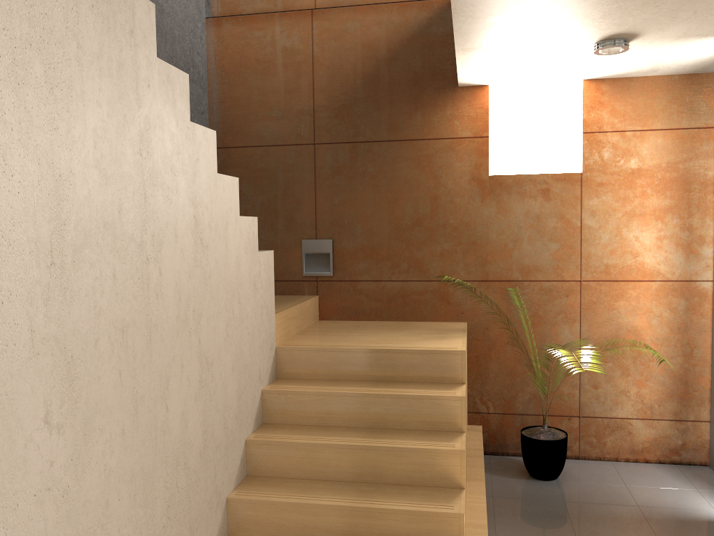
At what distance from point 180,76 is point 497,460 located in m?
3.18

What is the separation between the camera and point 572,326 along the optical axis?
414cm

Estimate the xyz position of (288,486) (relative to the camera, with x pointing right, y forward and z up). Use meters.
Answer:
(-0.32, 2.88, -1.02)

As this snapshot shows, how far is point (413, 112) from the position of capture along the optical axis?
13.9 ft

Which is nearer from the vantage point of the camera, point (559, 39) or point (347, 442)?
point (347, 442)

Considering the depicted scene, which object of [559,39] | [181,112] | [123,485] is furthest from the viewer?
[559,39]

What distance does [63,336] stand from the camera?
167cm

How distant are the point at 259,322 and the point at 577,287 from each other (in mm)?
2183

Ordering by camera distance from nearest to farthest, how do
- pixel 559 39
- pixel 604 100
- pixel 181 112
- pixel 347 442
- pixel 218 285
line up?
pixel 181 112
pixel 218 285
pixel 347 442
pixel 559 39
pixel 604 100

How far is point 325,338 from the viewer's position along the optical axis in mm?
3718

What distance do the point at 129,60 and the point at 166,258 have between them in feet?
2.23

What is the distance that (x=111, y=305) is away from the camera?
6.19 feet

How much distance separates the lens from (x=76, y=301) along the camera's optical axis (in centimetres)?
172

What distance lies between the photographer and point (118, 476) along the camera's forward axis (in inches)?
75.8

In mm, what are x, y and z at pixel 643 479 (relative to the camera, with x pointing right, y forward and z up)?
(1777, 3839, -1314)

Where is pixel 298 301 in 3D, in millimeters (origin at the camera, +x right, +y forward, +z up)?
(-391, 4109, -220)

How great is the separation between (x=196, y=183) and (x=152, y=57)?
522 millimetres

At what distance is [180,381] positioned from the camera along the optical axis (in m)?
2.34

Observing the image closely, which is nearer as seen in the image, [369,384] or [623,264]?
[369,384]

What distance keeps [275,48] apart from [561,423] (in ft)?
10.7

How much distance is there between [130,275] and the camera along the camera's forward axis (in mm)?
1991

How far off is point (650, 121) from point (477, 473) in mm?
2468

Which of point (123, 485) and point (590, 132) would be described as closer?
point (123, 485)
